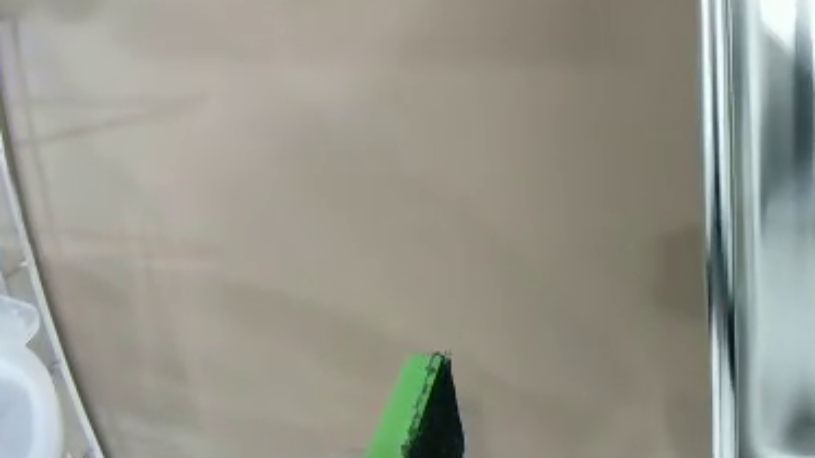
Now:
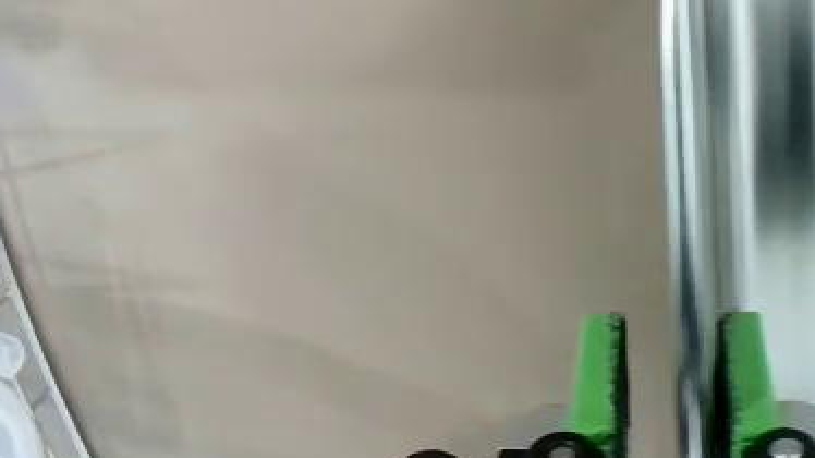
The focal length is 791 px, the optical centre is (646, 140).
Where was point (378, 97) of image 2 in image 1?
[408, 69]
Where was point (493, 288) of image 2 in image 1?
[510, 256]
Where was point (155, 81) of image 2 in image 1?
[190, 51]
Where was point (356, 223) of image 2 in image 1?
[380, 191]
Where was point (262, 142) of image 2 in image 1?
[293, 112]
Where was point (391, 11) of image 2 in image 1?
out of view
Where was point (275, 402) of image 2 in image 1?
[289, 371]
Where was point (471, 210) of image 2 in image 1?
[493, 179]
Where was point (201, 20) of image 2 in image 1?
out of view
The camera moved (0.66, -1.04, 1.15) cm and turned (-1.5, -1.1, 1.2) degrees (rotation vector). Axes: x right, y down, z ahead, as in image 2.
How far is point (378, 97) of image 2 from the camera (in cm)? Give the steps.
Match in image 1: (408, 69)
Lens distortion: too large to triangulate
Estimated depth ≈ 16.1 cm
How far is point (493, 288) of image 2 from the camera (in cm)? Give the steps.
Match in image 1: (510, 256)
Lens distortion: small
With the camera's turn undone = (510, 256) rotated by (1.5, 1.1, -1.2) degrees = (528, 237)
Disparity in y = 237 - 288 = -51 px
Pixels from centre = 237 - 140 = 97 px
Depth = (focal length * move down - pixels from centre * move ahead) / disparity = (791 * (-1.04) - 97 * 1.15) / (-51) = (-822.64 - 111.55) / (-51) = -934.19 / (-51) = 18.3 cm
